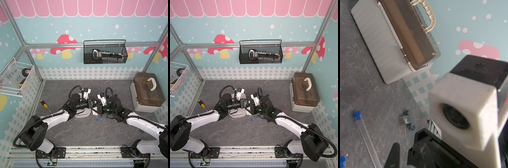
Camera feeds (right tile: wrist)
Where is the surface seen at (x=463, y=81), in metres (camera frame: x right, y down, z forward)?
(0.023, -0.002, 0.081)

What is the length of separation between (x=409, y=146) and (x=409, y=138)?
0.027 m

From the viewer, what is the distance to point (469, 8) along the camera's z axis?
0.553 metres

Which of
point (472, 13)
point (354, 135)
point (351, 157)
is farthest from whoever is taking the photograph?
point (472, 13)

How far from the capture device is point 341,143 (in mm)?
266

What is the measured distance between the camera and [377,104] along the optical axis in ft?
1.362

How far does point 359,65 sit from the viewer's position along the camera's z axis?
1.338 feet

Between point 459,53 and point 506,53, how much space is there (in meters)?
0.176

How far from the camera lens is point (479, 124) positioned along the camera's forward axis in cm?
6.9

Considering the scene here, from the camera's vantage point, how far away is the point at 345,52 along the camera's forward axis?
1.219ft

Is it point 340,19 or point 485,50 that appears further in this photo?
point 485,50

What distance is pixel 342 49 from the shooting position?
0.365 m

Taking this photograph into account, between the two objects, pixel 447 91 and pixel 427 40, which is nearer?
pixel 447 91

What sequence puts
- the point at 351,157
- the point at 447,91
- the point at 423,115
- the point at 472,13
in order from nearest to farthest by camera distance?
1. the point at 447,91
2. the point at 351,157
3. the point at 472,13
4. the point at 423,115

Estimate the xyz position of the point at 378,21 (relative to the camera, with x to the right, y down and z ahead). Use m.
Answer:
(-0.160, -0.204, 0.436)

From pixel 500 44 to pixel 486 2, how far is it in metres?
0.166

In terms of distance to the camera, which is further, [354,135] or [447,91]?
[354,135]

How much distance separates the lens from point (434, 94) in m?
0.079

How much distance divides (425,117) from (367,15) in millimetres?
532

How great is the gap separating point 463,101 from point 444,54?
57.4 centimetres

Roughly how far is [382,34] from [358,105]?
0.792ft

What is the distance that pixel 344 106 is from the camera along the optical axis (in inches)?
11.96

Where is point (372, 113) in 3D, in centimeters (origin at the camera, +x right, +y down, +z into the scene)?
(-15.1, 7.9, 37.5)
